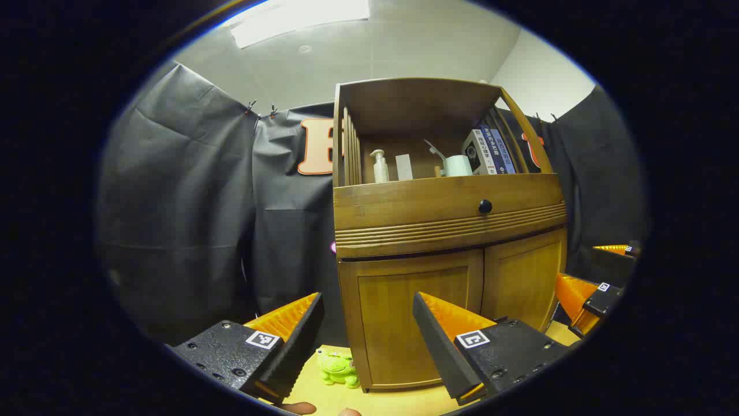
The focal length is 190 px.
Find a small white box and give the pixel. (403, 167)
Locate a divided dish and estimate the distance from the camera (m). not in the image
